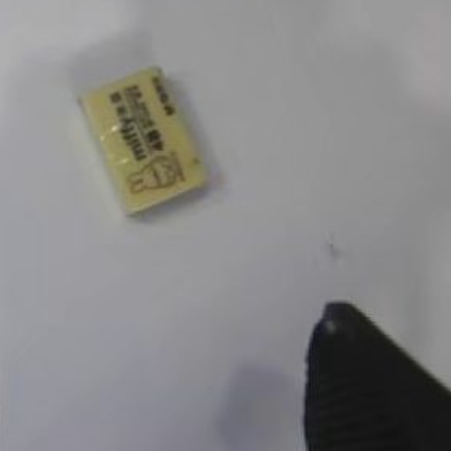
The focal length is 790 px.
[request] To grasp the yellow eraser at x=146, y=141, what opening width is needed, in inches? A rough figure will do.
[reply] 1
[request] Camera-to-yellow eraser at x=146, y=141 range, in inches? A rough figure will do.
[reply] 8
